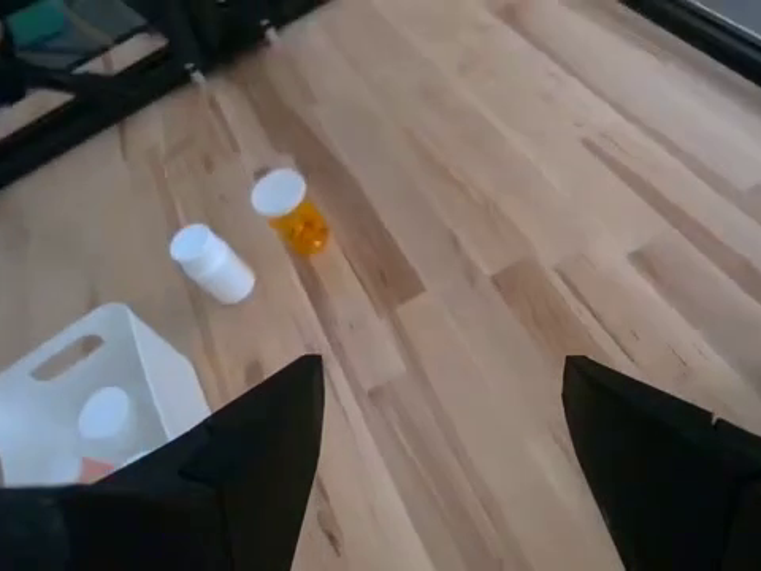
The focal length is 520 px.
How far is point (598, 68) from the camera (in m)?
0.473
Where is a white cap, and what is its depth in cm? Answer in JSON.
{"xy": [278, 191], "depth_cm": 41.1}
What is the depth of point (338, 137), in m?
0.524
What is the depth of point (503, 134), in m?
0.464
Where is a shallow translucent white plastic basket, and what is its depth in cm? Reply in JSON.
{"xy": [21, 414], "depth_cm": 38.6}
